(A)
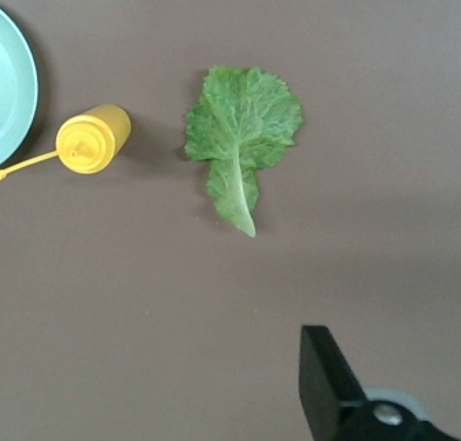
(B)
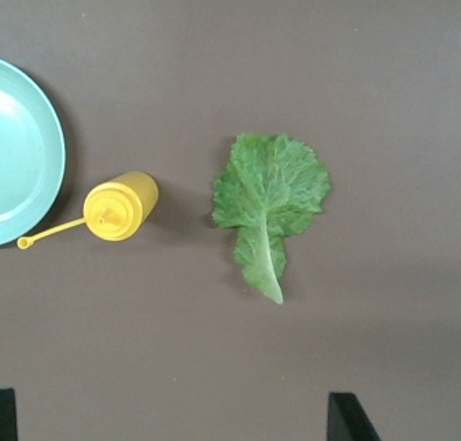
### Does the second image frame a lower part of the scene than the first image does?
No

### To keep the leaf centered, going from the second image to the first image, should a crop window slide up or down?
Up

